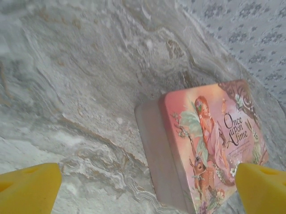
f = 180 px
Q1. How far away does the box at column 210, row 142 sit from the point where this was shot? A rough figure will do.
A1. Roughly 26 cm

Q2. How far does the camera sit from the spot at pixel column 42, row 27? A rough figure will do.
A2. Roughly 24 cm

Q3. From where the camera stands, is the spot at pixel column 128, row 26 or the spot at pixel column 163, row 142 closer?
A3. The spot at pixel column 163, row 142

